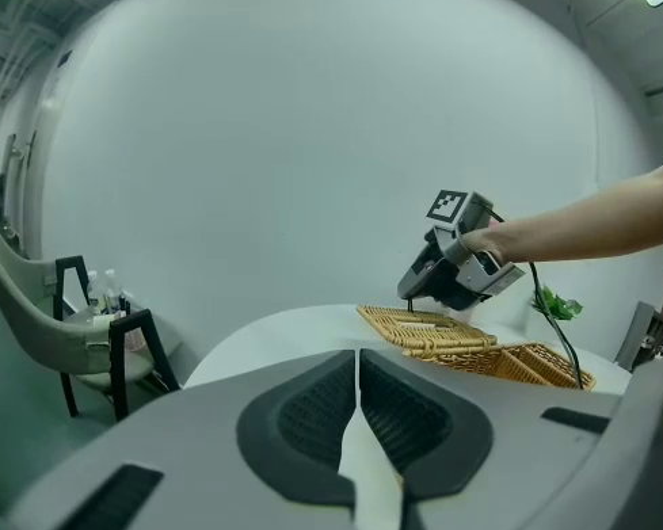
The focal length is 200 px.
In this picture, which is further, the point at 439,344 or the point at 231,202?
the point at 231,202

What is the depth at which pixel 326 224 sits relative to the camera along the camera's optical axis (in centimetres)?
56.8

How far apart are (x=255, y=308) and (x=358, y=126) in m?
0.63

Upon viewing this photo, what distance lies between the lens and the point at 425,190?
0.52 metres

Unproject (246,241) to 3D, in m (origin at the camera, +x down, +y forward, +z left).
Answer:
(-0.067, 0.607, 0.259)

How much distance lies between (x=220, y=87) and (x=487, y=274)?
886 millimetres

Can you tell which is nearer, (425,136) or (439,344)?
(439,344)

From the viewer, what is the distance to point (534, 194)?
471mm

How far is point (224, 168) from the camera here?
570 millimetres

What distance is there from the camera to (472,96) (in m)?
0.43

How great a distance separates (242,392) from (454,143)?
2.280 feet

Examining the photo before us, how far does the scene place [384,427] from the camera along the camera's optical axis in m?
0.08

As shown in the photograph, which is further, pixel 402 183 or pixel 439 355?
pixel 402 183

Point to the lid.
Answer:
(423, 328)

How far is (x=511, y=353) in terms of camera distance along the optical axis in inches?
9.07

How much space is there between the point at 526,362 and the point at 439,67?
0.81m

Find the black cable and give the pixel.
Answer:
[556,323]

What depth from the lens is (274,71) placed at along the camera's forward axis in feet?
1.60

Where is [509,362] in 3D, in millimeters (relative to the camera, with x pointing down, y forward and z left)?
(142, 209, -240)
